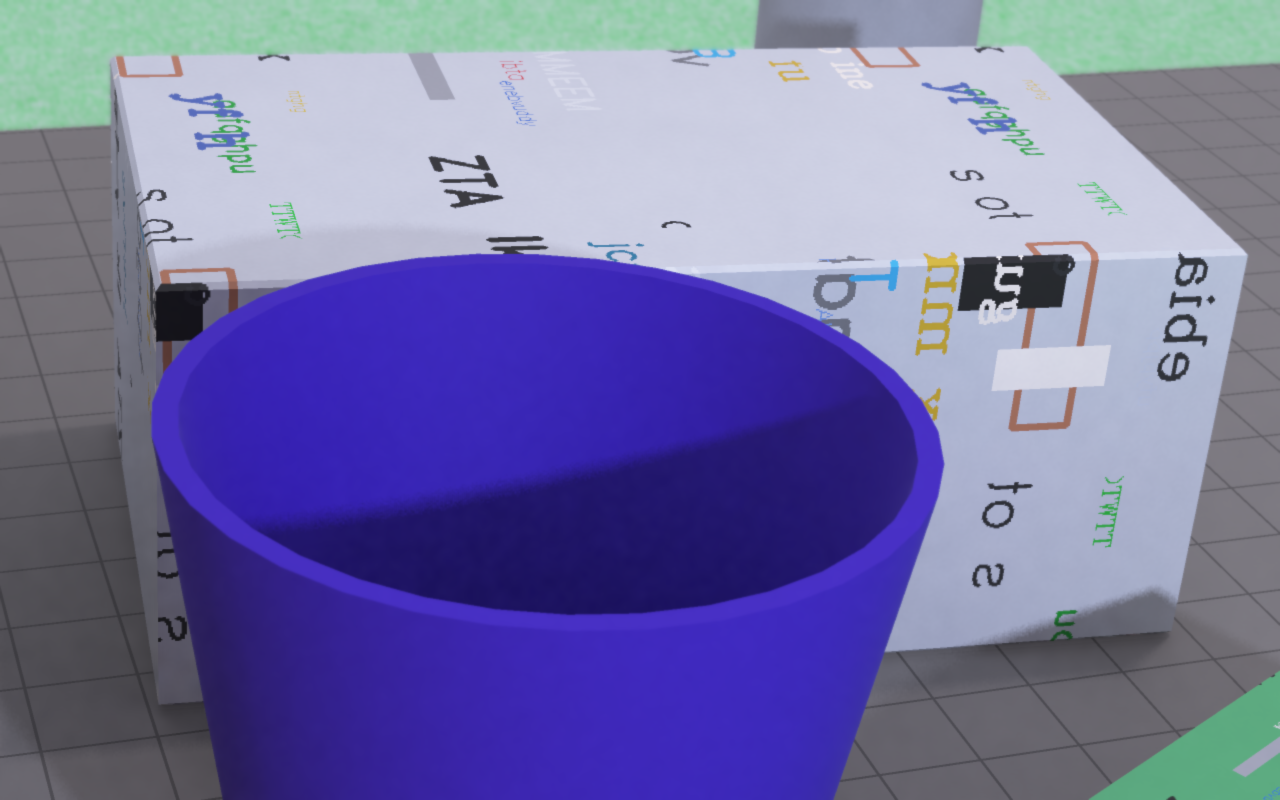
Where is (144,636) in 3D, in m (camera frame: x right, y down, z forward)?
(-0.077, 0.037, 0.407)

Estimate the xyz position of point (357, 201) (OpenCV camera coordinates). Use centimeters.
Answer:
(-4.2, -3.0, 39.0)

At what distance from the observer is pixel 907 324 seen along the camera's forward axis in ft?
1.283

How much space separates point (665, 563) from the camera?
1.141 ft

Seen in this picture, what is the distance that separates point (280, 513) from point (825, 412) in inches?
2.74

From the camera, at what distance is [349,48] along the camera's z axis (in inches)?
121.59

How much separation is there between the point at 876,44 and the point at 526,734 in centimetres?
32.8

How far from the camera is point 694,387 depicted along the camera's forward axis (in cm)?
34.0

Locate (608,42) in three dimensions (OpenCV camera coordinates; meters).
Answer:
(-0.038, -0.435, 3.178)

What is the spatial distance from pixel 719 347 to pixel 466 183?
0.252ft

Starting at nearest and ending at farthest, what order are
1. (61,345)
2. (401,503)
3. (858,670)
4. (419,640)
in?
(419,640), (858,670), (401,503), (61,345)

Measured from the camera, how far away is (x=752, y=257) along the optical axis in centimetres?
38.3

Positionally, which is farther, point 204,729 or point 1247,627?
point 1247,627

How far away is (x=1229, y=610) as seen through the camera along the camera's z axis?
440mm

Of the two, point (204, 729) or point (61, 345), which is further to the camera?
point (61, 345)

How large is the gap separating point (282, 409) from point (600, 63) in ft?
0.469

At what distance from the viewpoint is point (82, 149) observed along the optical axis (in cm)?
57.8

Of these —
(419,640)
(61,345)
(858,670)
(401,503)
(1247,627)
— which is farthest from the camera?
(61,345)

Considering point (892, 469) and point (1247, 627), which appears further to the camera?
point (1247, 627)

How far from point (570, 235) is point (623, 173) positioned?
2.6 cm

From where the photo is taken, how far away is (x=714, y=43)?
3205 millimetres

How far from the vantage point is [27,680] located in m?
0.394

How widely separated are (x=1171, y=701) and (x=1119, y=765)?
22 mm
